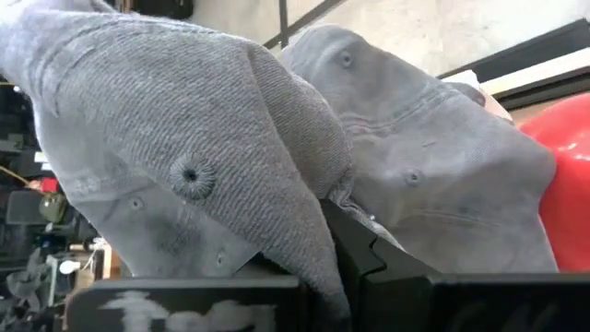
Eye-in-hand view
Of the two, the eyelet at (190,173) and pixel (208,17), which one is farther back? -> pixel (208,17)
Please report the distance between the lens and pixel (22,222). (in cm) -> 363.9 cm
What's the front-to-back distance from pixel (323,138) to pixel (518,54), relative to the camera? (in cm) -> 53.1 cm
So how far is pixel (569,221) from pixel (275,169)? (in cm) -> 17.3 cm
the camera and pixel (275,169) less than 11 cm apart? Answer yes or no. -> yes
